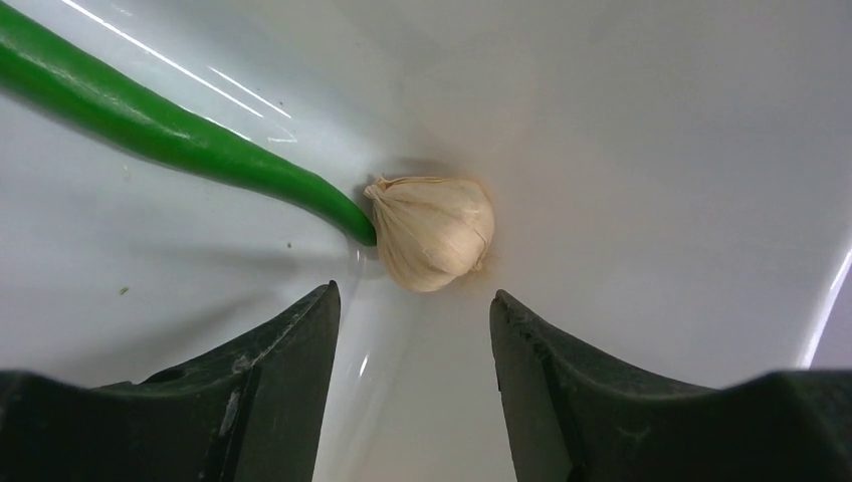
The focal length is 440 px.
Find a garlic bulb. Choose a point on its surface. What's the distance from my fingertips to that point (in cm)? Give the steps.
Where the fingertips would meet: pixel (412, 300), depth ≈ 14.9 cm
Garlic bulb: pixel (434, 231), depth ≈ 15.6 cm
Forward = object depth - fingertip depth = 15.6 - 14.9 = 0.7 cm
Right of the fingertips ≈ 0.8 cm
Down from the fingertips ≈ -2.4 cm
Distance = √(forward² + right² + down²) = √(0.7² + 0.8² + (-2.4)²) = 2.6 cm
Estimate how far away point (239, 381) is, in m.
0.073
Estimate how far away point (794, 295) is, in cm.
12.6
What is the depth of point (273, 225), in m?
0.146
